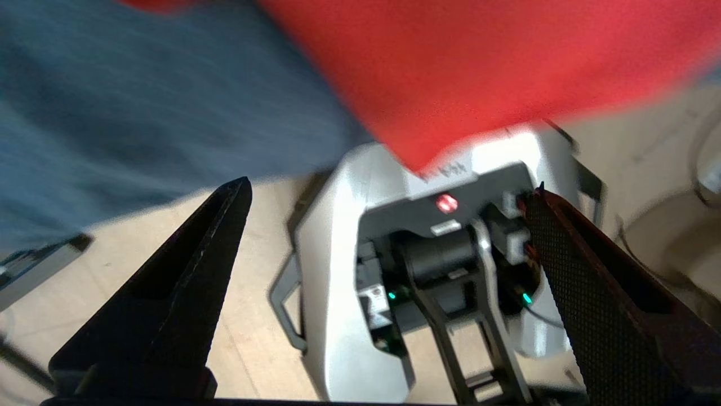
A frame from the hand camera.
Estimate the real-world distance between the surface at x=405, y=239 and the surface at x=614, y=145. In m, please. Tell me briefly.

Close to 0.619 metres.

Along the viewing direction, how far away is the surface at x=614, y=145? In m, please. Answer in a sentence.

I'd estimate 0.868 metres.

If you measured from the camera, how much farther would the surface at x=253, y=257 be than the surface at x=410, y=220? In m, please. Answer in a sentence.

The surface at x=253, y=257 is 0.235 metres farther back.

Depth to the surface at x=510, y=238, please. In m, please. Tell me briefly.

0.577 metres from the camera.

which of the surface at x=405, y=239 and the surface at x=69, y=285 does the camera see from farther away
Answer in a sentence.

The surface at x=69, y=285 sits farther back.

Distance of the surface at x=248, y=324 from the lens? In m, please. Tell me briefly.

Around 0.866 metres.

